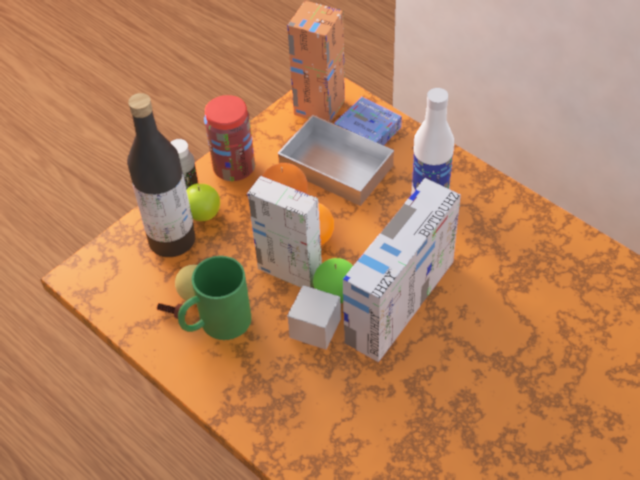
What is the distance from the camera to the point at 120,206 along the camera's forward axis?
2.913 metres

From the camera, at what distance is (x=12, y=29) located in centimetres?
341.9

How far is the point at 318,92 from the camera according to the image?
5.659ft

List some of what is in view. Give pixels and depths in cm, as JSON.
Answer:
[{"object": "block", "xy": [314, 317], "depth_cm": 145.7}, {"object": "box", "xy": [317, 61], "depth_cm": 167.1}]

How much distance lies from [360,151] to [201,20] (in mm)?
1841

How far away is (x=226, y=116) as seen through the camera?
5.266ft

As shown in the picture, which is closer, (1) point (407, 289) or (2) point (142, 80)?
(1) point (407, 289)

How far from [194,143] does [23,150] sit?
514 mm

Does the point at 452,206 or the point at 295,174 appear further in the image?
the point at 295,174

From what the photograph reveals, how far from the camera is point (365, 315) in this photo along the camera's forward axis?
1.403 metres

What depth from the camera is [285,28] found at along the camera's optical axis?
337.5 cm

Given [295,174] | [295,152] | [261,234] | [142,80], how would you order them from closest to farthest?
[261,234], [295,174], [295,152], [142,80]

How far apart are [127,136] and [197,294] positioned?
5.716ft

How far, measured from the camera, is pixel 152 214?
152.7cm

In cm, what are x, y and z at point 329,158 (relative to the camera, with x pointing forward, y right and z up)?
(172.4, 1.6, 13.7)

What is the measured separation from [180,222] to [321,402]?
0.354 metres

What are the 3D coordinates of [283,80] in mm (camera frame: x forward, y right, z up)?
(3218, -115, 502)

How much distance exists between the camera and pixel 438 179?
5.192ft
